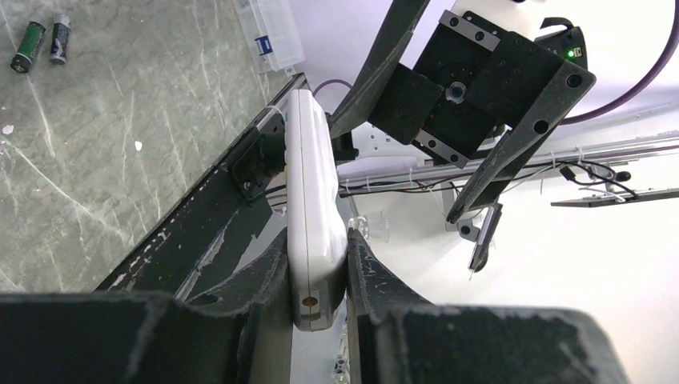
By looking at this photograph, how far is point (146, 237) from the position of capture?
1.141 ft

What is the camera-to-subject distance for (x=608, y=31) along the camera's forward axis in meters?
0.630

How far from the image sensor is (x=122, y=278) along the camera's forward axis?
12.28 inches

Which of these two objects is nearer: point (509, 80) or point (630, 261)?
point (509, 80)

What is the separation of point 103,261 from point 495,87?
13.49 inches

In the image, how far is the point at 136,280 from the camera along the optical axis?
0.325 metres

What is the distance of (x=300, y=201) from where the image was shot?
122 millimetres

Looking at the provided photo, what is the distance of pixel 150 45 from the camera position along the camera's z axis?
0.377m

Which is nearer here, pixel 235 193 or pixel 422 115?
pixel 422 115

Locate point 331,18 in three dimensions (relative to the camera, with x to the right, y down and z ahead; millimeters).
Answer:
(-15, -348, 681)

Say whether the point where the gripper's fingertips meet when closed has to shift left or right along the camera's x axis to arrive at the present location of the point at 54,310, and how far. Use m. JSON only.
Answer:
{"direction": "left", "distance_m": 0.022}

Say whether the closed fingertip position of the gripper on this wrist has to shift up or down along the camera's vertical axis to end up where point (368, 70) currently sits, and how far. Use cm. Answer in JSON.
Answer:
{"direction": "up", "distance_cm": 9.5}

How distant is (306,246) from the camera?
0.106 m

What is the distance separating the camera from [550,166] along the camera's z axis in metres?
0.746

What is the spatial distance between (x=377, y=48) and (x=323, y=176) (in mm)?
124

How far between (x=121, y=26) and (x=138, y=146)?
0.400ft

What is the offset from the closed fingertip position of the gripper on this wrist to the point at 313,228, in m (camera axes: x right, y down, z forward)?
(-0.002, -0.006, -0.038)

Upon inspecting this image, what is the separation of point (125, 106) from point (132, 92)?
0.062 ft

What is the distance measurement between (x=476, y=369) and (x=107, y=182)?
1.176ft

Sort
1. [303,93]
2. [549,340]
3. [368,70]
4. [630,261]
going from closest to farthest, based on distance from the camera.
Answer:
[549,340] → [303,93] → [368,70] → [630,261]

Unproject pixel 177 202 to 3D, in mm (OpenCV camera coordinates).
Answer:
(-183, 9, 391)

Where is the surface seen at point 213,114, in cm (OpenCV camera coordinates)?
(-16.8, -10.7, 46.2)

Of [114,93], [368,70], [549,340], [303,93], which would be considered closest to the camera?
[549,340]

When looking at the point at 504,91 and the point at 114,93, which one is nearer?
the point at 504,91

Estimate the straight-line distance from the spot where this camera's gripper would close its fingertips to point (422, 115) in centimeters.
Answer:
14.3

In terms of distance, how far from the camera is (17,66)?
0.824ft

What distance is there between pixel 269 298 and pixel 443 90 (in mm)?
217
